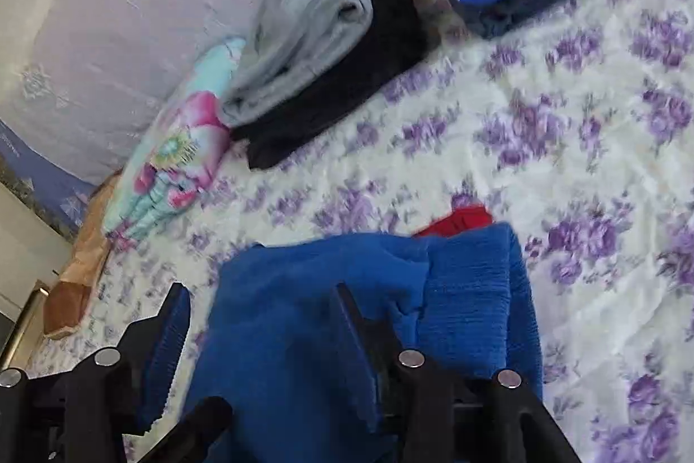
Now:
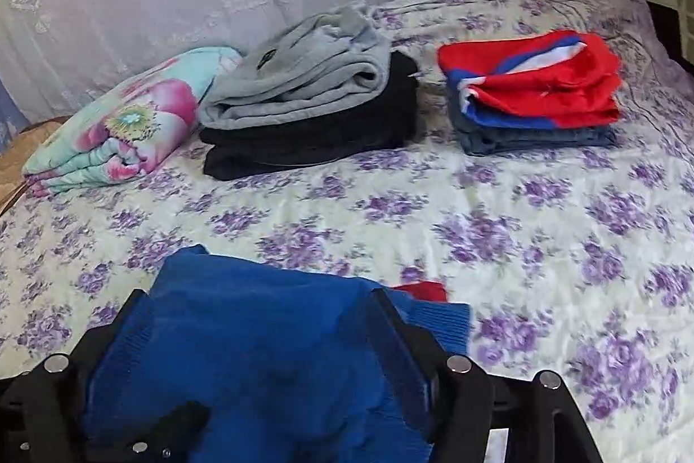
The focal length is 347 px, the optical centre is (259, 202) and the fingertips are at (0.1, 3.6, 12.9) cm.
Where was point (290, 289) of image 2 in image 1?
[311, 263]
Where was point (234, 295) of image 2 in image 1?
[264, 285]
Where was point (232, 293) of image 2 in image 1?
[263, 284]
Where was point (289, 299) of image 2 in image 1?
[314, 273]
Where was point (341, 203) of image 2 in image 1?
[378, 147]
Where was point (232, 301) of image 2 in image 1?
[263, 292]
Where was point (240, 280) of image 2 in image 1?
[270, 268]
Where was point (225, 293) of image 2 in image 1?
[257, 286]
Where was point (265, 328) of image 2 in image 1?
[294, 311]
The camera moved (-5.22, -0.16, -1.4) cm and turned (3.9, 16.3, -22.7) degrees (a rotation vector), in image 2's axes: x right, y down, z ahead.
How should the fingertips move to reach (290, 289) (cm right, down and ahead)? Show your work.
In image 1: (311, 263)
Lens distortion: small
Corrected for the turn = (311, 263) rotated by (-3.9, -16.3, 22.7) degrees = (181, 284)
Parallax in x = 181 − 290 = -109 px
Pixels from centre = 181 − 259 = -78 px
Depth = (focal length × move right − pixels from centre × move ahead) / parallax = (347 × (-5.22) − (-78) × (-1.4)) / (-109) = (-1811.34 − 109.2) / (-109) = -1920.54 / (-109) = 17.6 cm
Right of the camera = (x − centre x) × depth / focal length = (290 − 259) × 17.6 / 347 = 1.6 cm
Down from the camera = (y − centre y) × depth / focal length = (289 − 202) × 17.6 / 347 = 4.4 cm
From the fingertips = (right, down, depth) − fingertips = (1.6, 4.4, 17.6) − (0.1, 3.6, 12.9) = (1.5, 0.8, 4.7) cm
Between the fingers? no
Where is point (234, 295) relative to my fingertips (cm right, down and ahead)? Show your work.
In image 1: (264, 285)
Lens distortion: small
Corrected for the turn = (264, 285) rotated by (-3.9, -16.3, 22.7) degrees = (124, 290)
Parallax in x = 124 − 234 = -110 px
Pixels from centre = 124 − 259 = -135 px
Depth = (focal length × move right − pixels from centre × move ahead) / parallax = (347 × (-5.22) − (-135) × (-1.4)) / (-110) = (-1811.34 − 189) / (-110) = -2000.34 / (-110) = 18.2 cm
Right of the camera = (x − centre x) × depth / focal length = (234 − 259) × 18.2 / 347 = -1.3 cm
Down from the camera = (y − centre y) × depth / focal length = (295 − 202) × 18.2 / 347 = 4.9 cm
From the fingertips = (right, down, depth) − fingertips = (-1.3, 4.9, 18.2) − (0.1, 3.6, 12.9) = (-1.4, 1.3, 5.3) cm
Between the fingers? no
